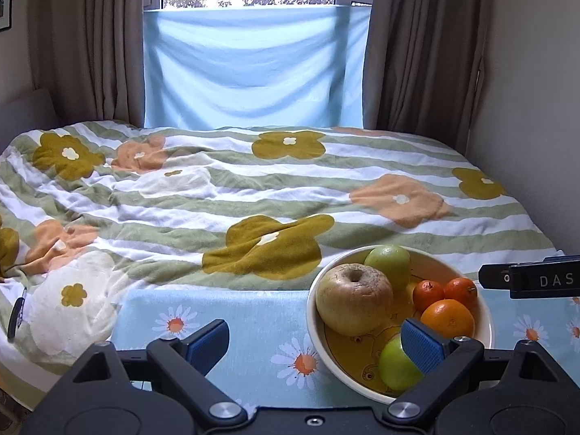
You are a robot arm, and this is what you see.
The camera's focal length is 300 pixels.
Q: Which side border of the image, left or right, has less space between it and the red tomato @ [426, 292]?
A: right
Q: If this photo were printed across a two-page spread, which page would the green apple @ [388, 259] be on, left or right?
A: right
